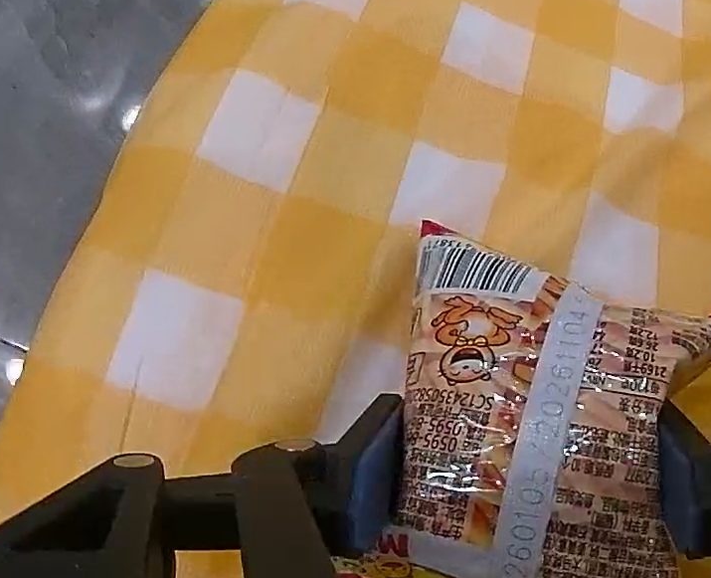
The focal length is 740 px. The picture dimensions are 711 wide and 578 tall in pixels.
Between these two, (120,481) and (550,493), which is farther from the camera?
(550,493)

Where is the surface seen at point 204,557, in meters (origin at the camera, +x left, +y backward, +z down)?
(0.034, -0.150, 0.057)

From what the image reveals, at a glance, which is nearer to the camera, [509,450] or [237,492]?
[237,492]

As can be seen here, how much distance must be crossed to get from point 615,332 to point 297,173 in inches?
3.77

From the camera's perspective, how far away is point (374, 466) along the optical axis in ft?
0.39

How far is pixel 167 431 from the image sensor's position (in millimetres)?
162

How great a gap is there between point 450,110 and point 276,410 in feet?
0.34

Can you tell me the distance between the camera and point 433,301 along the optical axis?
151 millimetres

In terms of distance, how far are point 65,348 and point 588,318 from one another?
118mm

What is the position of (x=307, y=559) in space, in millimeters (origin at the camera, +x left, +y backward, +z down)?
(6, -78, 29)

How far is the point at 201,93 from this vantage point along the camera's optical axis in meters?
0.20

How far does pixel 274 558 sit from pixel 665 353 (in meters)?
0.09

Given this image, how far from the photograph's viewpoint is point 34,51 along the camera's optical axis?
26.85 inches

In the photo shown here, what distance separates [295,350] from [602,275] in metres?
0.09

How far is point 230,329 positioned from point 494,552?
0.268ft

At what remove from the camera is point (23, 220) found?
61.1 cm

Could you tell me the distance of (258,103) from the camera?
0.663ft

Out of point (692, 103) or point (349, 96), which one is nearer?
point (349, 96)

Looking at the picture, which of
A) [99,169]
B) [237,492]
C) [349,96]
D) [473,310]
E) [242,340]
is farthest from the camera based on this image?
[99,169]

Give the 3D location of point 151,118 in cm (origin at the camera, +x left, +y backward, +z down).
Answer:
(5.9, -19.9, -4.6)

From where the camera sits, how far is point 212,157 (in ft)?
0.63

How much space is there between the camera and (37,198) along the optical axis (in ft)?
2.04

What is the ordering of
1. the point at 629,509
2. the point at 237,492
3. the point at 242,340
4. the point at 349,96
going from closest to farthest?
the point at 237,492, the point at 629,509, the point at 242,340, the point at 349,96
